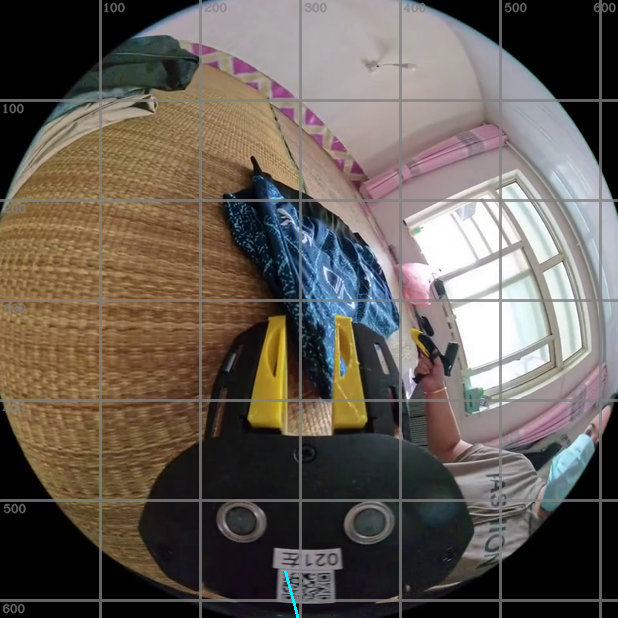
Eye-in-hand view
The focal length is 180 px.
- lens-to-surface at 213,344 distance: 0.4 ft.
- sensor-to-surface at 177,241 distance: 0.4 ft.
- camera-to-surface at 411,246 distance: 5.0 ft.
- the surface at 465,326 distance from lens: 4.4 ft.
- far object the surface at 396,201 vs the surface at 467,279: The surface at 396,201.
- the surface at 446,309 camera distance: 4.5 ft.
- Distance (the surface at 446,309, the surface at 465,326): 0.9 ft.
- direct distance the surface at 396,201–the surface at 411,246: 1.8 ft.
